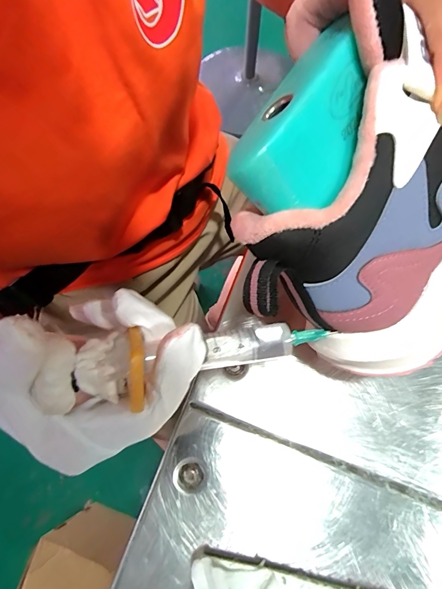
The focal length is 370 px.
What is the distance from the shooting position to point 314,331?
0.185 m

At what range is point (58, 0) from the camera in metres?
0.185

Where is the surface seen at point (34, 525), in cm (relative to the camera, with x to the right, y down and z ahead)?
(-43.2, 53.5, 84.8)

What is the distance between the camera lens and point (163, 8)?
0.216 metres

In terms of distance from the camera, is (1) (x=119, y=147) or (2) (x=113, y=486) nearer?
(1) (x=119, y=147)

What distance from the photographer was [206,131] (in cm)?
37.2

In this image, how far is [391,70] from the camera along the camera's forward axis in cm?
14.5

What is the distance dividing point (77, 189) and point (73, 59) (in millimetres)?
72

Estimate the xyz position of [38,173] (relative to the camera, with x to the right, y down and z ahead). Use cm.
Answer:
(-10.7, -7.1, 21.5)

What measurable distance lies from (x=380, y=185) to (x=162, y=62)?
164mm

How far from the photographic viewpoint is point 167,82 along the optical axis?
0.793 feet

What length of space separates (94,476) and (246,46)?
1350 millimetres

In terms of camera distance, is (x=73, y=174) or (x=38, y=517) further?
(x=38, y=517)

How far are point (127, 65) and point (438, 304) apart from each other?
22.1 centimetres

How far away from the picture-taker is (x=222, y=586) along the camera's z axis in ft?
0.600

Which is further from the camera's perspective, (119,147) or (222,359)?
(119,147)

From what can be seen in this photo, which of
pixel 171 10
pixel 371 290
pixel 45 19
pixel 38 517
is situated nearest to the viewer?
pixel 371 290

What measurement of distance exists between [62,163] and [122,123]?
0.159 feet

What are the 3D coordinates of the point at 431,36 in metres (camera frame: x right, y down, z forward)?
(0.086, -0.106, 0.150)

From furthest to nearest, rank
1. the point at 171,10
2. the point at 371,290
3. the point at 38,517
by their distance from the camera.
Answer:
1. the point at 38,517
2. the point at 171,10
3. the point at 371,290

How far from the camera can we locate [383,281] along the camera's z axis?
164 mm

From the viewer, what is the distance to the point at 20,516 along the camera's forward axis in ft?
2.815

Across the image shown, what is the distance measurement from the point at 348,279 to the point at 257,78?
1388 mm
